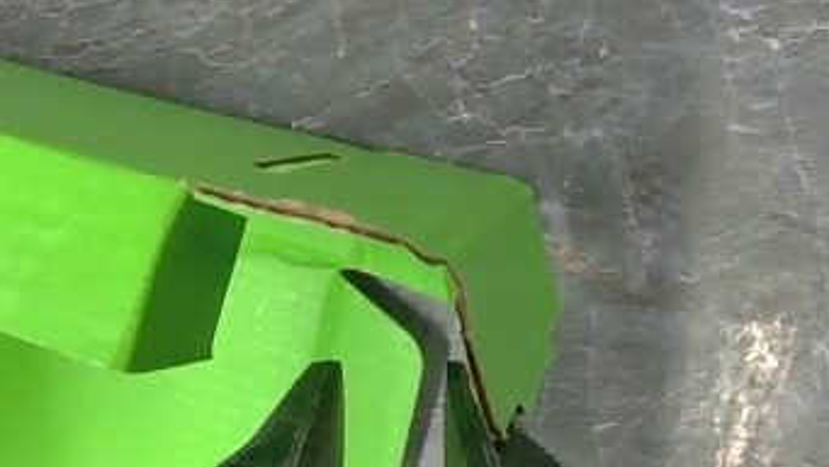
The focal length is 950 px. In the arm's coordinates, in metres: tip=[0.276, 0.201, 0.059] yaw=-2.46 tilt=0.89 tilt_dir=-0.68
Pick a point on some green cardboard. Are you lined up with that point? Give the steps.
Green cardboard: at (44, 290)
Going straight down, the gripper lands at: (442, 360)
Offset right in the image ~ -0.028 m
Offset up in the image ~ 0.018 m
Image right, in the arm's axes = (cos(yaw), sin(yaw)) = (cos(-2.46), sin(-2.46)) = (-0.777, -0.630)
Image up, in the arm's axes = (-sin(yaw), cos(yaw)) = (0.630, -0.777)
Move = offset right * image right + offset up * image up = -0.028 * (-0.777, -0.630) + 0.018 * (0.630, -0.777) = (0.033, 0.004) m
Goal = tip + move = (0.276, 0.201) + (0.033, 0.004) = (0.309, 0.205) m
Distance to move = sqrt(0.033**2 + 0.004**2) = 0.033 m
Lined up (within 0.02 m)? 0.033 >= 0.02, so no
